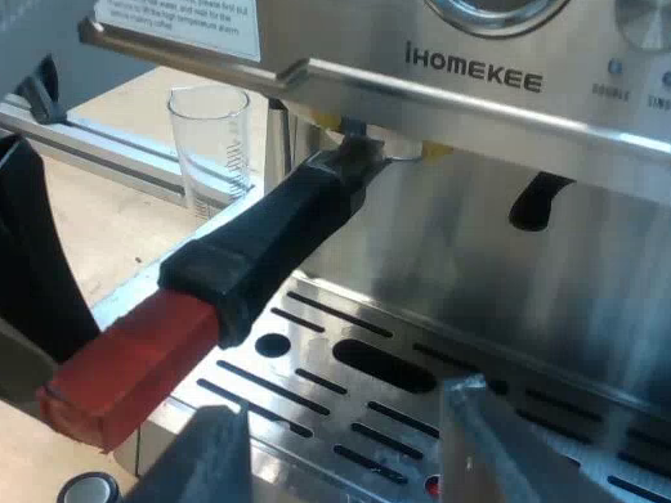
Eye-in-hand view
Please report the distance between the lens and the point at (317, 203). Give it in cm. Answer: About 25.9 cm.
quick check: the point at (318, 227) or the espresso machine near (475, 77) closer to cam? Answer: The espresso machine near (475, 77).
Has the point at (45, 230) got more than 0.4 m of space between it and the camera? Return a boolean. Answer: False
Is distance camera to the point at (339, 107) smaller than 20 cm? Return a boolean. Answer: False
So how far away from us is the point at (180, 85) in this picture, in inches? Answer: About 31.0 in.
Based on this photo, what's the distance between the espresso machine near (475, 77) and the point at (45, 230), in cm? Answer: About 12.2 cm.
